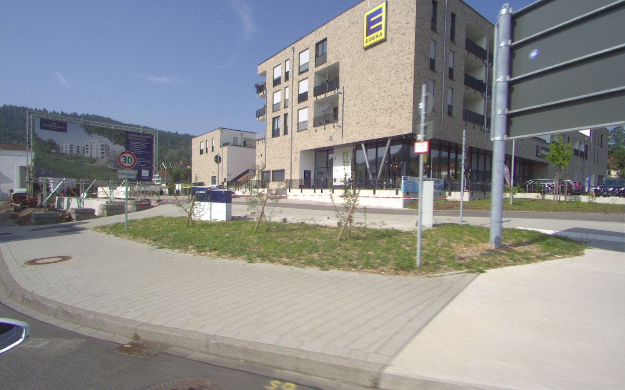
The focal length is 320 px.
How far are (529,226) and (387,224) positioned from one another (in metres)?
5.39

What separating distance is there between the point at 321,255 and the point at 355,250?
90 centimetres

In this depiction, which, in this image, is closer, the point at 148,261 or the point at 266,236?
the point at 148,261

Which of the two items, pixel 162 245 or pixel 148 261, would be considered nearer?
pixel 148 261

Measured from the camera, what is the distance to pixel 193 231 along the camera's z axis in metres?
9.78

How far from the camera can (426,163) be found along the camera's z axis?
5843mm

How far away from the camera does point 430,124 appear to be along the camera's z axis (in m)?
5.74

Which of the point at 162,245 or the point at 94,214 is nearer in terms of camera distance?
the point at 162,245

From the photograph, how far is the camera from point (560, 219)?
1508cm

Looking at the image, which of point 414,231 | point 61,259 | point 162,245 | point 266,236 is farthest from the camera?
point 414,231

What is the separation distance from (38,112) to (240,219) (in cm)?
1334

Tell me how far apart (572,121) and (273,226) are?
814cm

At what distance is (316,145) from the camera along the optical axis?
1333 inches

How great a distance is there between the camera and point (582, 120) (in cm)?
643

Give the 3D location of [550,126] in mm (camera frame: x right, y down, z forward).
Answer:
(5198, -1562, 6994)

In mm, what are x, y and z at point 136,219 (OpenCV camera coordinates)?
(-7757, 769, 14081)

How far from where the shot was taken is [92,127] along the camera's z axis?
61.5 ft

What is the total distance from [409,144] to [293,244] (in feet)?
72.9

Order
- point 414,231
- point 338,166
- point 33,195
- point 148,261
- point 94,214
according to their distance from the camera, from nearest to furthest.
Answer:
point 148,261 < point 414,231 < point 94,214 < point 33,195 < point 338,166

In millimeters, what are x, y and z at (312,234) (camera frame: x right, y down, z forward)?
(-28, 912, 8910)

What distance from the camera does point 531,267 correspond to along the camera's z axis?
638 centimetres

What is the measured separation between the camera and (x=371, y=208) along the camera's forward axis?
20987 millimetres

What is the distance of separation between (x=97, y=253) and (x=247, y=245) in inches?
134
